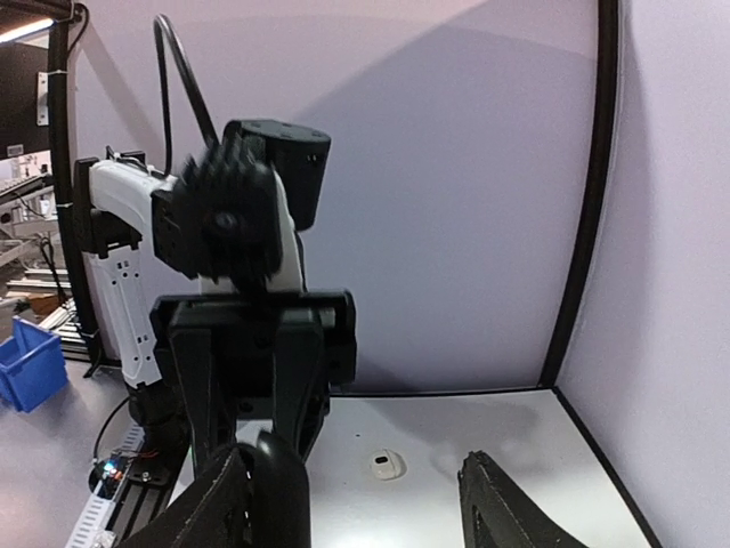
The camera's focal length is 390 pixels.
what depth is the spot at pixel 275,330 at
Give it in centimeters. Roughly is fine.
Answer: 17 cm
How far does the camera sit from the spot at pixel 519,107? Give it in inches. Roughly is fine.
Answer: 23 in
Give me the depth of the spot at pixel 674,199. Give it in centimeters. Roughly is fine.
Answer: 44 cm
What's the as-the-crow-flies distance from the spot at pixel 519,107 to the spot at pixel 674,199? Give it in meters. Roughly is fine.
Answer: 0.30 m
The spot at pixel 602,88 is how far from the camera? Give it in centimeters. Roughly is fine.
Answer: 56 cm
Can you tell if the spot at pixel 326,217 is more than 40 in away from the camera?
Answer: no
